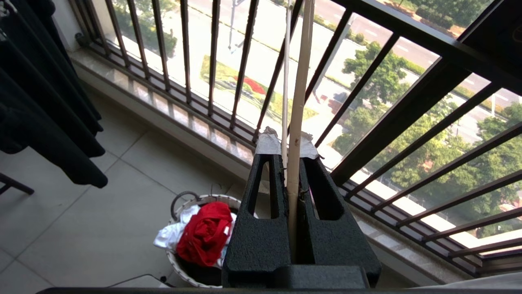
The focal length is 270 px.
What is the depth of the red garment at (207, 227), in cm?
91.2
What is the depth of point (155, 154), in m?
1.461
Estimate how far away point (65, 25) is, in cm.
127.2
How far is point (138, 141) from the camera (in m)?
1.479
